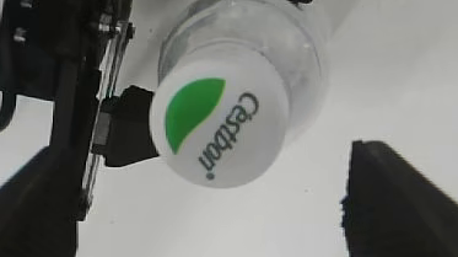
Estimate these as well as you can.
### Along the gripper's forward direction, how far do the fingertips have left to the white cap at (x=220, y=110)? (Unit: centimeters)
Approx. 2.0 cm.

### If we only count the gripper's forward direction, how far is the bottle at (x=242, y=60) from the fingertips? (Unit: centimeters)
That'd be 2.8 cm.

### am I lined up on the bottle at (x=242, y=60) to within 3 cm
yes

